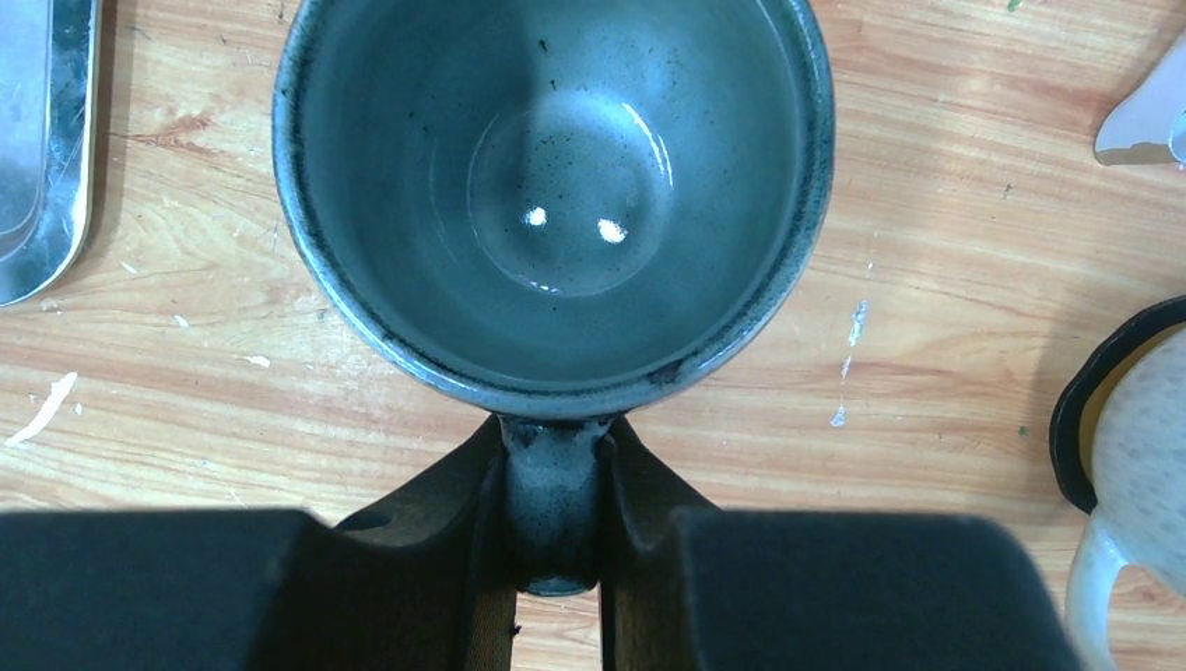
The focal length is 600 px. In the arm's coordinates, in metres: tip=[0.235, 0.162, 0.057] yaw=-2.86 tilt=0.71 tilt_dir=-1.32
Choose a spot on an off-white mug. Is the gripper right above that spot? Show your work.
Off-white mug: pixel (1134, 534)
Going straight down, the gripper lands at: (563, 410)
Error right in the picture ≈ 0.164 m
Error up in the picture ≈ -0.041 m
Picture right, in the arm's axes = (cos(yaw), sin(yaw)) = (cos(-2.86), sin(-2.86)) = (-0.961, -0.278)
Picture up, in the arm's axes = (-sin(yaw), cos(yaw)) = (0.278, -0.961)
Move = error right * picture right + error up * picture up = 0.164 * (-0.961, -0.278) + (-0.041) * (0.278, -0.961) = (-0.169, -0.006) m
Goal = tip + move = (0.235, 0.162) + (-0.169, -0.006) = (0.066, 0.156) m
Distance to move = sqrt((-0.169)^2 + (-0.006)^2) = 0.169 m
Lined up (within 0.02 m)? 0.169 >= 0.02, so no
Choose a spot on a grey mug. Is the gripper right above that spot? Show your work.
Grey mug: pixel (554, 157)
Going straight down, the gripper lands at: (563, 410)
Error right in the picture ≈ -0.002 m
Error up in the picture ≈ 0.060 m
Picture right, in the arm's axes = (cos(yaw), sin(yaw)) = (cos(-2.86), sin(-2.86)) = (-0.961, -0.278)
Picture up, in the arm's axes = (-sin(yaw), cos(yaw)) = (0.278, -0.961)
Move = error right * picture right + error up * picture up = -0.002 * (-0.961, -0.278) + 0.060 * (0.278, -0.961) = (0.019, -0.057) m
Goal = tip + move = (0.235, 0.162) + (0.019, -0.057) = (0.254, 0.105) m
Distance to move = sqrt(0.019^2 + (-0.057)^2) = 0.060 m
Lined up (within 0.02 m)? 0.060 >= 0.02, so no
